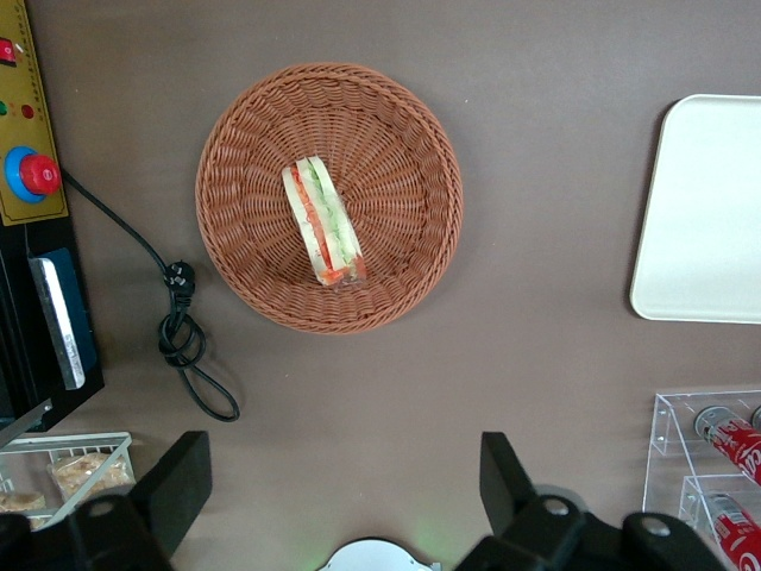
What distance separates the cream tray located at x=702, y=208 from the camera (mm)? 548 mm or so.
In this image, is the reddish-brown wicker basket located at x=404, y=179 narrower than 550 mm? yes
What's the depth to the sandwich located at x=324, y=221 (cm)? About 47.1 cm.
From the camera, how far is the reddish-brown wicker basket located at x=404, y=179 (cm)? That's 53.2 cm.
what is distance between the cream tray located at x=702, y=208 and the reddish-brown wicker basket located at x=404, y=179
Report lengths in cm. About 35.8 cm.
